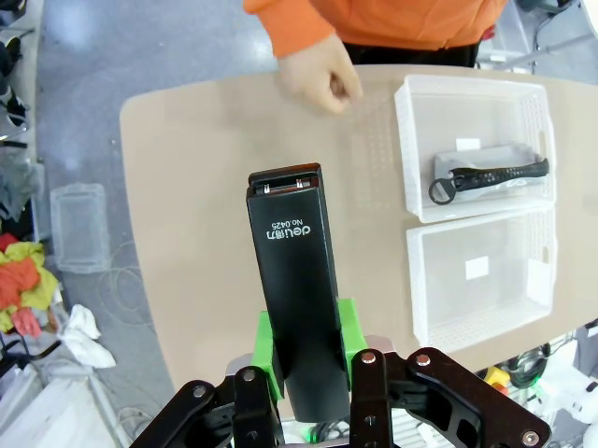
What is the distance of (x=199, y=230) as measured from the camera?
49.6 centimetres

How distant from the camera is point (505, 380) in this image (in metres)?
0.688

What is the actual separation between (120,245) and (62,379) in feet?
2.939

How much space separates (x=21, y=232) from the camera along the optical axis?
1.204 meters

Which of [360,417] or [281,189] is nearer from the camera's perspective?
[360,417]

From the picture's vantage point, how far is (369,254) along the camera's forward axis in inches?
21.78

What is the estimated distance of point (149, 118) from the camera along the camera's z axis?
0.460 m

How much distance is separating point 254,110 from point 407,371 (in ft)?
1.522

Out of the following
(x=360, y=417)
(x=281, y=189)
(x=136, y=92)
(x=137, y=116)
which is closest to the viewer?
(x=360, y=417)

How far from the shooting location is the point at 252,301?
0.528 meters

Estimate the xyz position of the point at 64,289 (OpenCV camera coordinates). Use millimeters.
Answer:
(-1035, 266, 1286)

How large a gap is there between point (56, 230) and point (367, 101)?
138.2 cm

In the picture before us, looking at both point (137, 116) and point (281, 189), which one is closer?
point (281, 189)

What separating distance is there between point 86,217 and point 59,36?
2.895 feet

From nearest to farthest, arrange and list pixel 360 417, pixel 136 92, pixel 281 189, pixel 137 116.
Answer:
pixel 360 417 < pixel 281 189 < pixel 137 116 < pixel 136 92

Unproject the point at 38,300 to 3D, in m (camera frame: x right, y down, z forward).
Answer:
(-1.168, 0.317, 1.230)

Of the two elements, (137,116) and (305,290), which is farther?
(137,116)

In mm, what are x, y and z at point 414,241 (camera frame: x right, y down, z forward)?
(196, 16, 522)

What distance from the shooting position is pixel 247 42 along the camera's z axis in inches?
50.03

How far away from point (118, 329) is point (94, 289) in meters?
0.207

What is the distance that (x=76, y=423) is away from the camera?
1.221 meters

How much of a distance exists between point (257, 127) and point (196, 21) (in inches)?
43.18

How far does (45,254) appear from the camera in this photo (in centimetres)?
124.3
